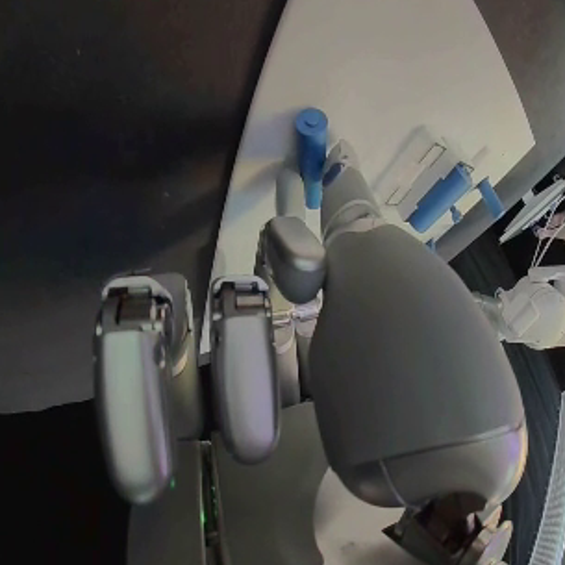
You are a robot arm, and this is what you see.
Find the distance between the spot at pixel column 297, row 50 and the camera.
8.0 cm

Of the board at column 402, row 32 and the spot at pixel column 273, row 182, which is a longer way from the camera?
the spot at pixel column 273, row 182

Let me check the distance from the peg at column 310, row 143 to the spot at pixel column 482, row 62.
12.5 cm

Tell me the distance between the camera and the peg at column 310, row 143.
10.6 cm

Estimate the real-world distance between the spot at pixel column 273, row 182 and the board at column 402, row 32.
9.2 cm

